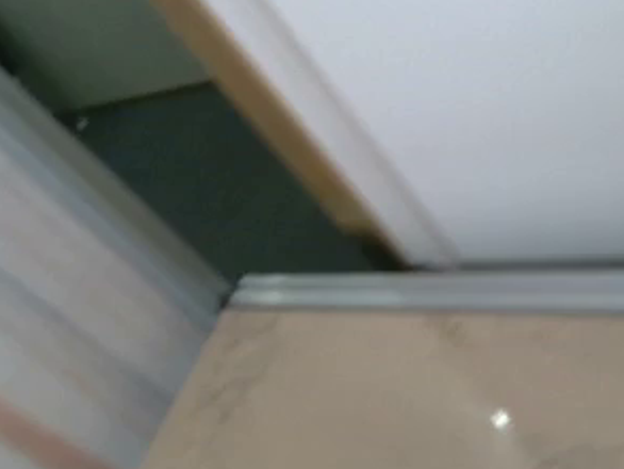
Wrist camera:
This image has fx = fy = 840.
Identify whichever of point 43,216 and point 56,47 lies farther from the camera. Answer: point 56,47
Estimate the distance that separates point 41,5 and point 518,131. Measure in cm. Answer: 323.5 cm
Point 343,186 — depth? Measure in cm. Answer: 87.0 cm
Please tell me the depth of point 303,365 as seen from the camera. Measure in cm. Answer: 84.4 cm
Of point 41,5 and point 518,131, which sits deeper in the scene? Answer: point 41,5
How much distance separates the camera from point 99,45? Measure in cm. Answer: 361.5 cm
